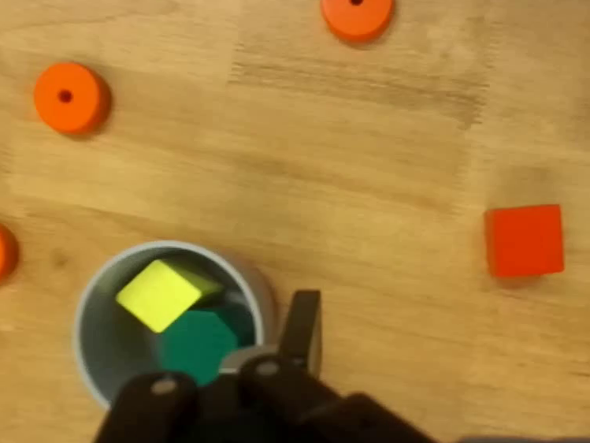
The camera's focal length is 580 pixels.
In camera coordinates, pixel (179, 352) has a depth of 279 mm.
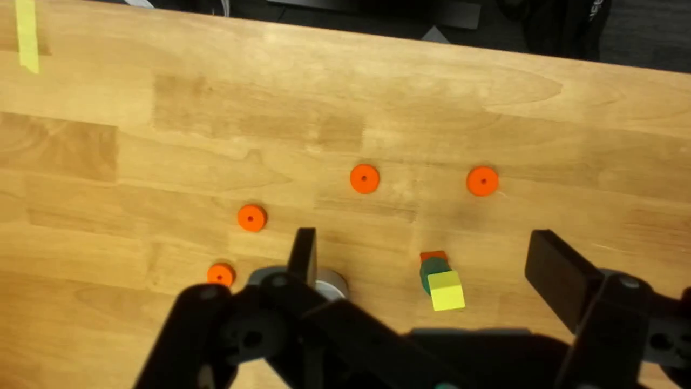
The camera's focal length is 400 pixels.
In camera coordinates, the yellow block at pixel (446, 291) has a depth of 435 mm.
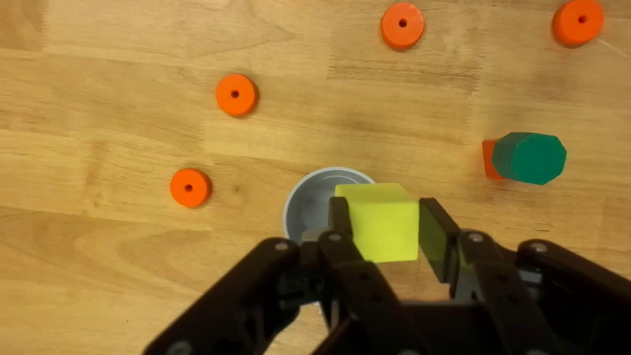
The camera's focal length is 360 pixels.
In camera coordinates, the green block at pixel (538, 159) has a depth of 261 mm.
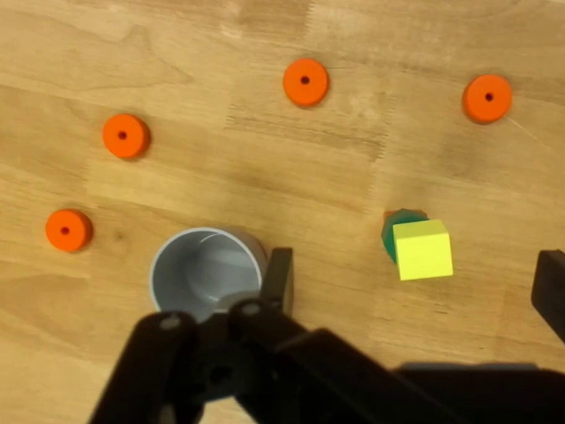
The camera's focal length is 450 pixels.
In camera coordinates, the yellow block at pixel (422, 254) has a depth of 283 mm.
